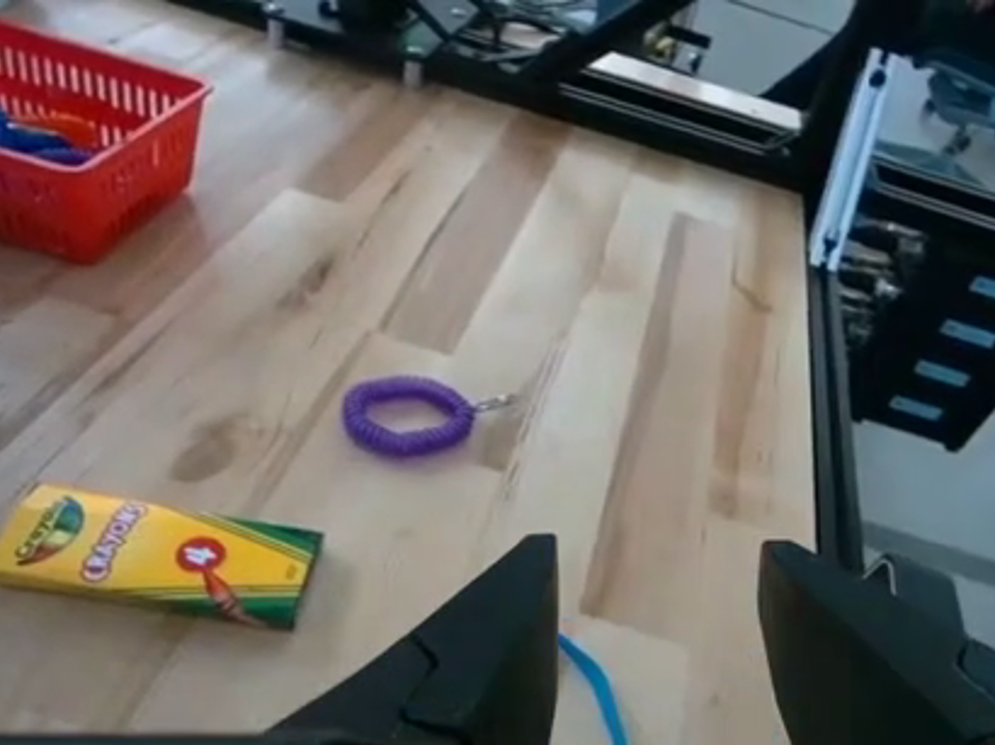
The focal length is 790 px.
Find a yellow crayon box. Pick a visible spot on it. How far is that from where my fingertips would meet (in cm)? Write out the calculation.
Where the fingertips would meet: pixel (655, 581), depth ≈ 11.0 cm
Yellow crayon box: pixel (88, 544), depth ≈ 25.4 cm
Forward = object depth - fingertip depth = 25.4 - 11.0 = 14.4 cm
Right of the fingertips ≈ -17.1 cm
Down from the fingertips ≈ 1.4 cm
Distance = √(forward² + right² + down²) = √(14.4² + (-17.1)² + 1.4²) = 22.4 cm
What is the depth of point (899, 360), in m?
0.668
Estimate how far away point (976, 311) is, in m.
0.628
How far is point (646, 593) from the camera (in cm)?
30.7
